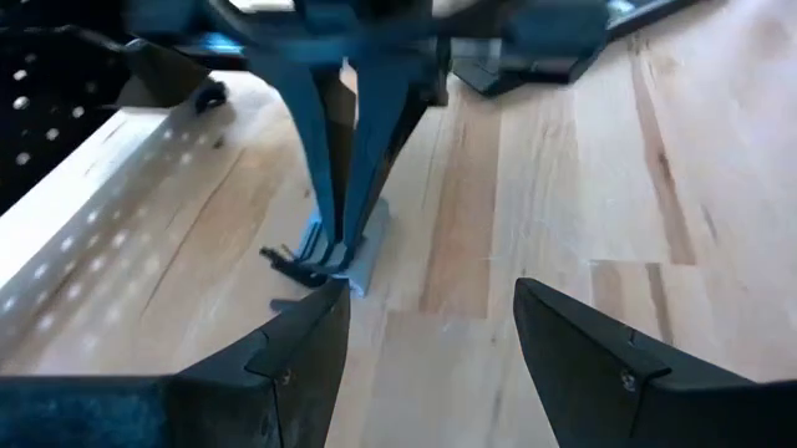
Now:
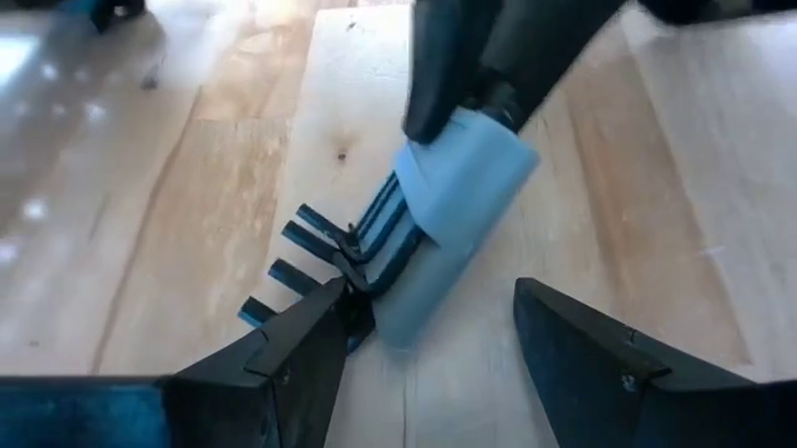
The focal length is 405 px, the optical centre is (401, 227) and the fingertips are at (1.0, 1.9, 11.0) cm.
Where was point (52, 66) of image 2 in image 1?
[170, 133]
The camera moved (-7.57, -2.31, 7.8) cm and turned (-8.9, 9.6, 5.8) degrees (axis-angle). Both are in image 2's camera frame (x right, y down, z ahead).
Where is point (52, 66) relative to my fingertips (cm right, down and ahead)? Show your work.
In image 1: (170, 133)
Lens distortion: small, but the point shifts too little to triangulate reliably
Depth by eye: about 18.6 cm
Right of the camera: about -16.2 cm
Down from the camera: about -7.5 cm
From the fingertips = (right, down, depth) - fingertips = (-16.2, -7.5, 18.6) - (1.0, 1.9, 11.0) = (-17.2, -9.4, 7.6) cm
Between the fingers? no
